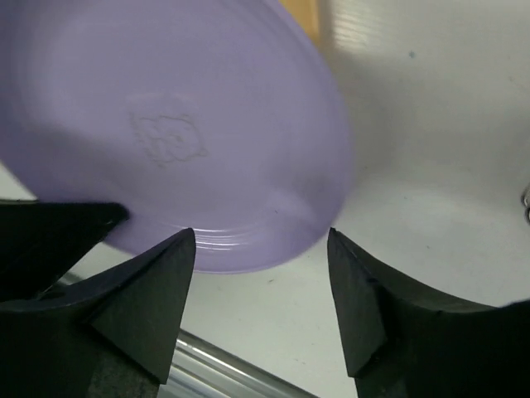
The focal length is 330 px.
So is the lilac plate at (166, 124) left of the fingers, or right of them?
Left, judging by the image.
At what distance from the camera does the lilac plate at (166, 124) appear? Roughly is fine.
I'd say 18 centimetres.
